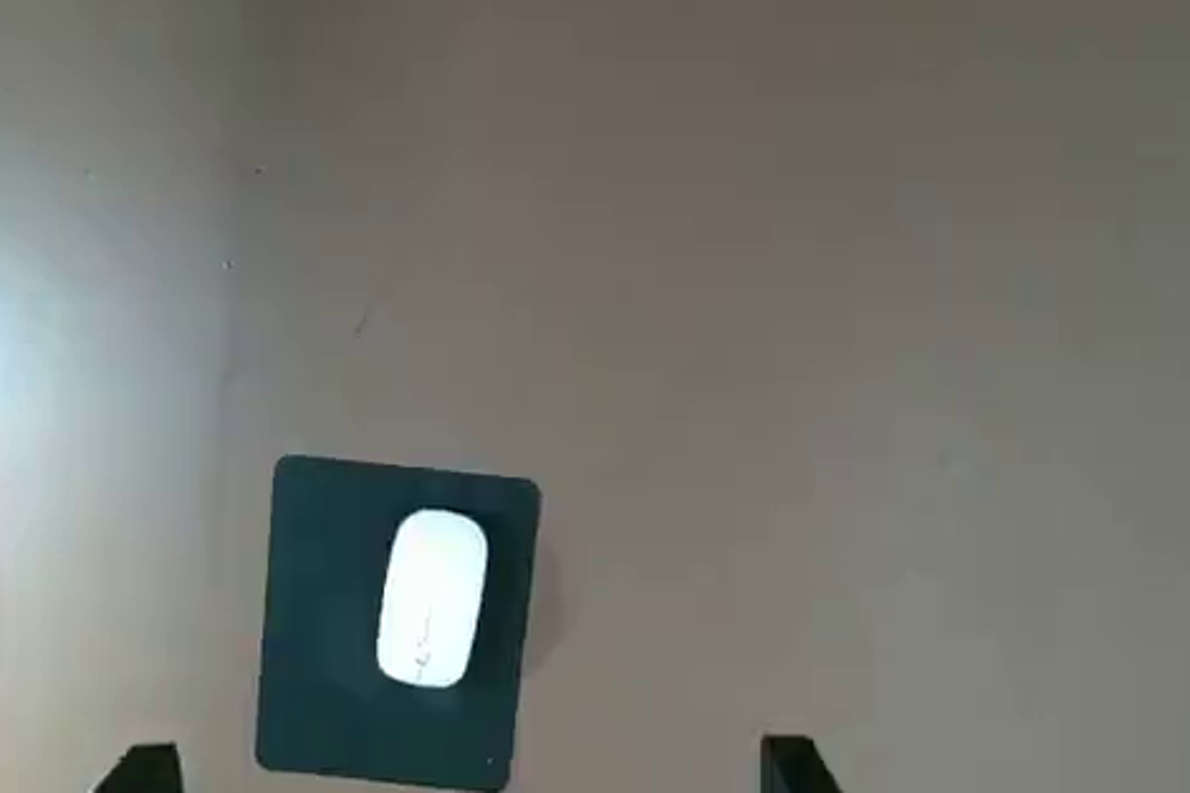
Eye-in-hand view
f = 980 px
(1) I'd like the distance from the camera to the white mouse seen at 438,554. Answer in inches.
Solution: ~22.7in
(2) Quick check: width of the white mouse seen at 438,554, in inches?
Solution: ~2.2in
